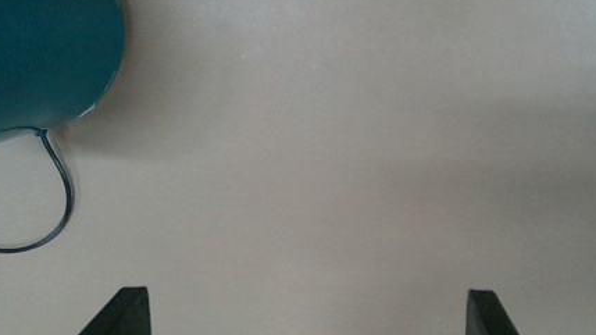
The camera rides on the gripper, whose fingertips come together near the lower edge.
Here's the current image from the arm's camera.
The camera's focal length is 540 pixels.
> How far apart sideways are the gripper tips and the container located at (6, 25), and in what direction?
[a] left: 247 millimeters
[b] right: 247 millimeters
[a]
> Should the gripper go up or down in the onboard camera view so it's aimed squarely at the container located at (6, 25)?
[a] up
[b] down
[a]
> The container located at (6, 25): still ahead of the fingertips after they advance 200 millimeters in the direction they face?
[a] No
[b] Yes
[b]
